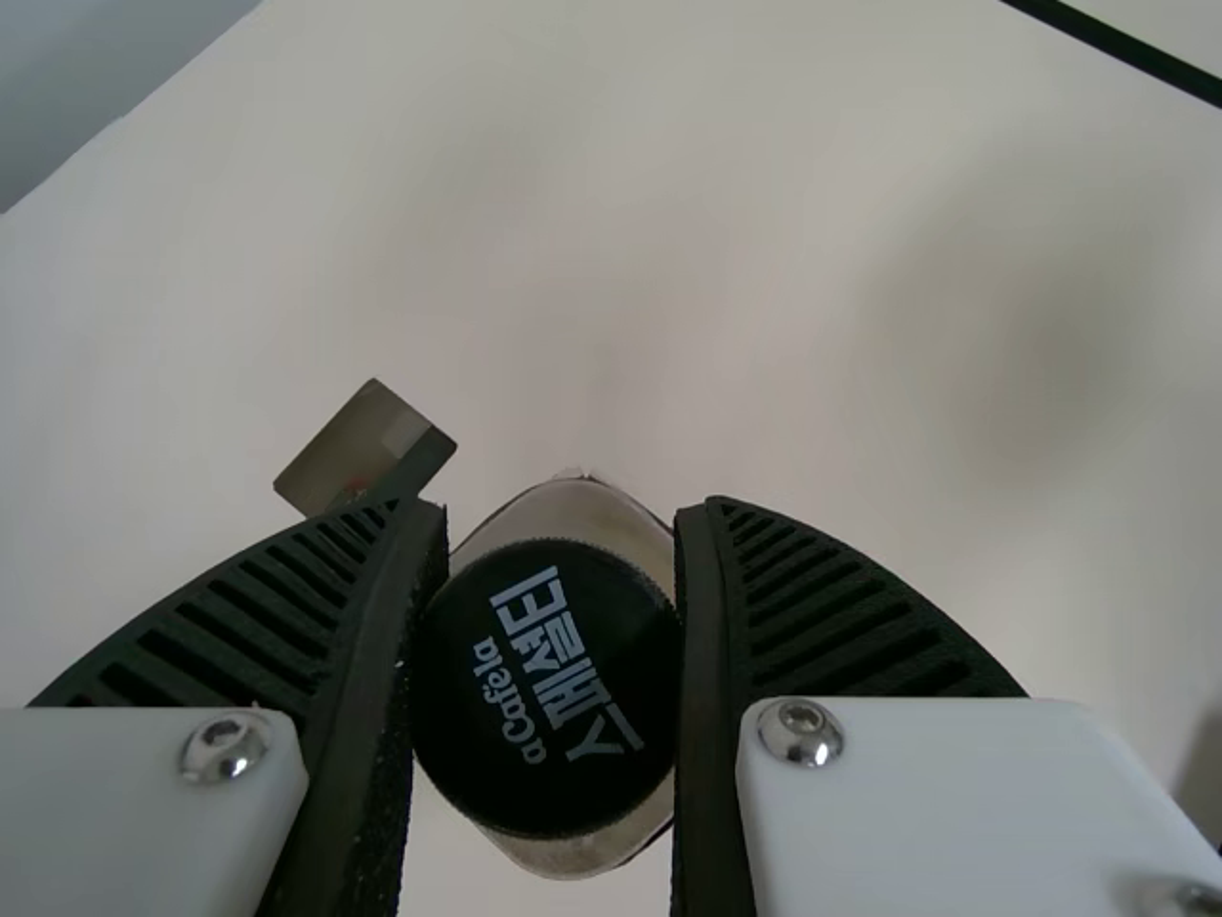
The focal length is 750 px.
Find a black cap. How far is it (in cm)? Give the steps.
Position in the image: (548, 648)
Opposite edges: (533, 837), (553, 540)
Apparent size = sqrt((553 - 533)^2 + (837 - 540)^2) = 298 px
Physical size ≈ 3.9 cm
Depth = focal length * physical size / apparent size = 750 * 3.9 / 298 = 9.8 cm
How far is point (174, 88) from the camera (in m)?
0.378
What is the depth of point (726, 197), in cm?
35.0
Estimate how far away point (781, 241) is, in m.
0.342
